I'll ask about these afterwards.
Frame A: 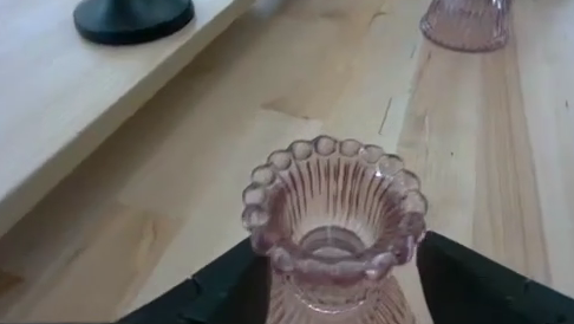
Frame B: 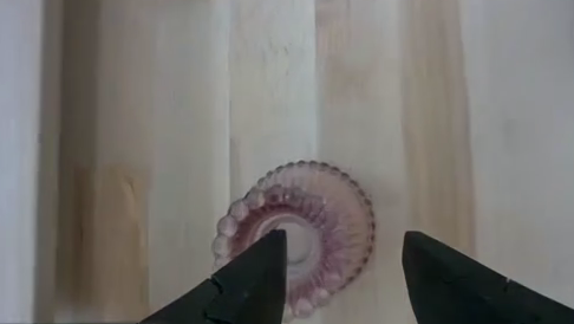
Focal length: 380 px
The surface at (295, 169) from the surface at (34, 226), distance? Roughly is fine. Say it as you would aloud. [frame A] sixteen centimetres
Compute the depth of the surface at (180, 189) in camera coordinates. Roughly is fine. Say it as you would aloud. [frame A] twenty-one centimetres
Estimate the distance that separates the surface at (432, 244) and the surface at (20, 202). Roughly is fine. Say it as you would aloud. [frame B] seventeen centimetres
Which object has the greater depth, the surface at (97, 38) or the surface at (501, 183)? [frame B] the surface at (97, 38)
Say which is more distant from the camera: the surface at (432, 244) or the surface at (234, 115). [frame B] the surface at (234, 115)
